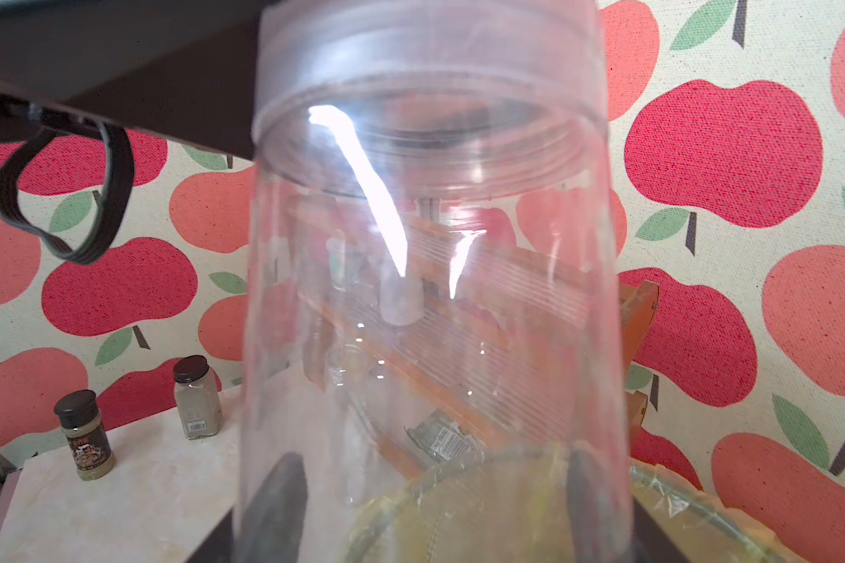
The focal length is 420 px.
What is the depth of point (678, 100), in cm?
45.8
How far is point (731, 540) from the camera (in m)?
0.20
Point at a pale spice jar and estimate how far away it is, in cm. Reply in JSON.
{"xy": [198, 405], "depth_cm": 58.9}
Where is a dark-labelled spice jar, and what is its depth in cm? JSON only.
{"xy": [86, 441], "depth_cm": 53.2}
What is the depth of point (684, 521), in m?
0.21
